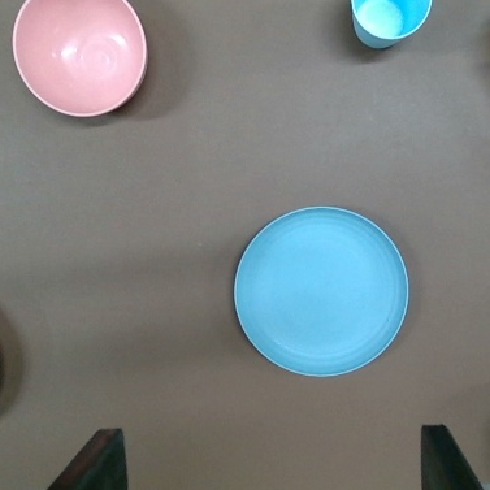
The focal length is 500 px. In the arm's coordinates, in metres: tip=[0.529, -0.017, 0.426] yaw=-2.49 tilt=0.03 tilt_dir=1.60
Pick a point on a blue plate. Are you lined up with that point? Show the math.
Blue plate: at (321, 293)
Where the gripper would land: (303, 249)
Error right in the image ≈ 0.021 m
Error up in the image ≈ -0.053 m
Image right, in the arm's axes = (cos(yaw), sin(yaw)) = (cos(-2.49), sin(-2.49)) = (-0.795, -0.606)
Image up, in the arm's axes = (-sin(yaw), cos(yaw)) = (0.606, -0.795)
Move = error right × image right + error up × image up = 0.021 × (-0.795, -0.606) + (-0.053) × (0.606, -0.795) = (-0.049, 0.029) m
New position = tip + move = (0.529, -0.017) + (-0.049, 0.029) = (0.480, 0.012) m
Distance to move = √((-0.049)² + 0.029²) = 0.057 m
Lined up (within 0.02 m)? 0.057 ≥ 0.02, so no
